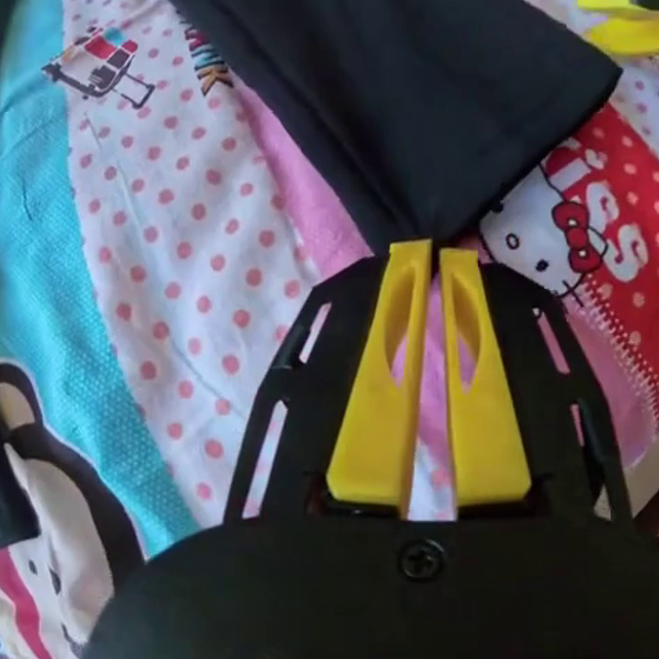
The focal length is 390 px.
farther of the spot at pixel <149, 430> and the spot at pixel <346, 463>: the spot at pixel <149, 430>
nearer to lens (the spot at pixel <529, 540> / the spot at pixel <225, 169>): the spot at pixel <529, 540>
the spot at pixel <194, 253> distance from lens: 0.227 meters
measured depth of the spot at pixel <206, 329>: 0.221 meters
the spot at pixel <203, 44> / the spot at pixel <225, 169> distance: 0.116 meters
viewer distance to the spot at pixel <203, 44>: 0.244 meters
